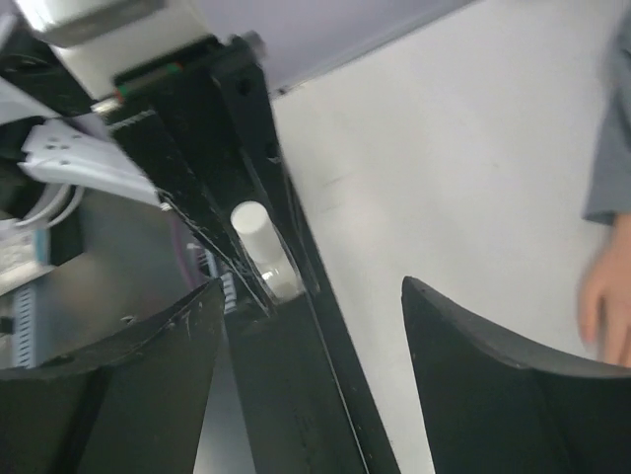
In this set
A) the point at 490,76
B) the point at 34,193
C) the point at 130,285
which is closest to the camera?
the point at 490,76

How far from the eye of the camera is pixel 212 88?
16.9cm

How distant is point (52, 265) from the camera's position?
64.7 cm

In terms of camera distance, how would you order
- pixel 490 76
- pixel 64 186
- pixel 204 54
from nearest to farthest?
pixel 204 54 < pixel 490 76 < pixel 64 186

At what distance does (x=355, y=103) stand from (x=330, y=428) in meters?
0.487

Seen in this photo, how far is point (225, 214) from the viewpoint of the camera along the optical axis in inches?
7.47

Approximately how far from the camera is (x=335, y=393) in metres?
0.475

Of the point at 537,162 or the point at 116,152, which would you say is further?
the point at 537,162

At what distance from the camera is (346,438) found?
0.452m

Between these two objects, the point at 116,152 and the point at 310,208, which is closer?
the point at 116,152

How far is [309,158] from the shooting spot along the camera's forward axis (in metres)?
0.620

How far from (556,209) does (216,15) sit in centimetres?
57.3

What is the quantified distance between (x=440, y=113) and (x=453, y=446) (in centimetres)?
56.2

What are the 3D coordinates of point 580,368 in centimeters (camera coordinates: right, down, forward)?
(4.7, 2.2, 6.7)

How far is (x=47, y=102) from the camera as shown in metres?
0.270

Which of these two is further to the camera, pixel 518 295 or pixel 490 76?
pixel 490 76

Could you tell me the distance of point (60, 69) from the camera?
0.762ft

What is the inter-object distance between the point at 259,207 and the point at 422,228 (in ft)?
1.293

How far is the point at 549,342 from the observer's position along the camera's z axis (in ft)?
1.421

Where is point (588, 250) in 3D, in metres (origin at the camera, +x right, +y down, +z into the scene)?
(0.325, 0.010, 0.456)

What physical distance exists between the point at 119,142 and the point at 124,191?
0.332 m

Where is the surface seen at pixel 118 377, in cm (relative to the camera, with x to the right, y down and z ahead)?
(-3.9, 2.6, 7.4)

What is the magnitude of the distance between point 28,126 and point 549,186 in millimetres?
624
